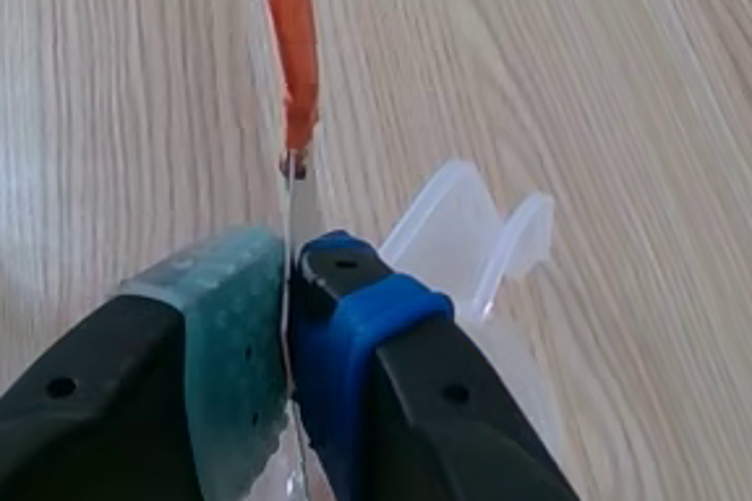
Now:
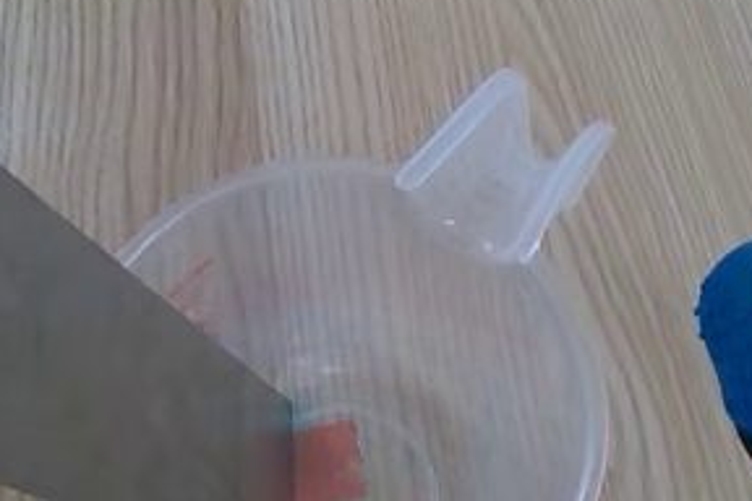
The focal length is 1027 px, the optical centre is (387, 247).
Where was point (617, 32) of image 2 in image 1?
[591, 104]
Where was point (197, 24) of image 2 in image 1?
[222, 140]
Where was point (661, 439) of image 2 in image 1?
[654, 469]
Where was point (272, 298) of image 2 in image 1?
hidden
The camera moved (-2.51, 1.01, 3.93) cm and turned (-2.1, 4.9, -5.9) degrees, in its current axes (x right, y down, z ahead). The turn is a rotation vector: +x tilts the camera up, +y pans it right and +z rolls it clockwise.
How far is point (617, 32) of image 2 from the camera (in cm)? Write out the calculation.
In image 1: (591, 104)
Lens distortion: small
Corrected for the turn = (591, 104) rotated by (2.1, -4.9, 5.9) degrees = (517, 85)
Disparity in x = 517 - 617 = -100 px
Pixels from centre = 517 - 387 = 130 px
Depth = (focal length * move right - pixels from centre * move ahead) / disparity = (1027 * (-2.51) - 130 * 3.93) / (-100) = (-2577.77 - 510.9) / (-100) = -3088.67 / (-100) = 30.9 cm
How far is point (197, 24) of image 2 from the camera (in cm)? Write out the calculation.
In image 1: (222, 140)
Lens distortion: small
Corrected for the turn = (222, 140) rotated by (2.1, -4.9, 5.9) degrees = (144, 78)
Disparity in y = 78 - 24 = 54 px
Pixels from centre = 78 - 247 = -169 px
Depth = (focal length * move down - pixels from centre * move ahead) / disparity = (1027 * 1.01 - (-169) * 3.93) / 54 = (1037.27 - (-664.17)) / 54 = 1701.44 / 54 = 31.5 cm
